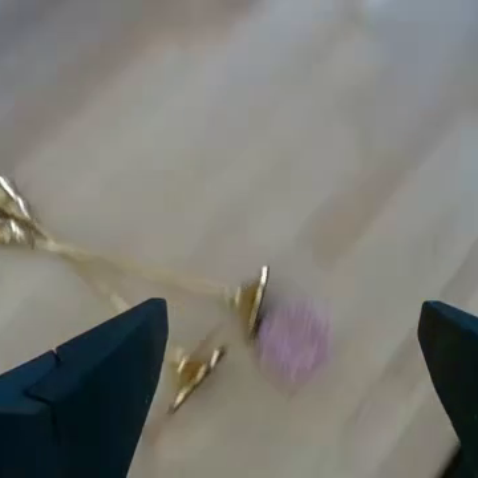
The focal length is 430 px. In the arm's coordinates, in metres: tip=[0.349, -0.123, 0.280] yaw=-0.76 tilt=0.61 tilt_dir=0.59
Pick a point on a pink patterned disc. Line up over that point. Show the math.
Pink patterned disc: pixel (294, 336)
Where the gripper would land: (218, 342)
Offset right in the image ~ 0.057 m
Offset up in the image ~ 0.003 m
Image right, in the arm's axes = (cos(yaw), sin(yaw)) = (cos(-0.76), sin(-0.76)) = (0.725, -0.689)
Image up, in the arm's axes = (-sin(yaw), cos(yaw)) = (0.689, 0.725)
Move = offset right * image right + offset up * image up = 0.057 * (0.725, -0.689) + 0.003 * (0.689, 0.725) = (0.043, -0.037) m
Target = tip + move = (0.349, -0.123) + (0.043, -0.037) = (0.392, -0.160) m
Distance to move = sqrt(0.043**2 + (-0.037)**2) = 0.057 m
Lined up before moving (within 0.02 m)? 0.057 >= 0.02, so no
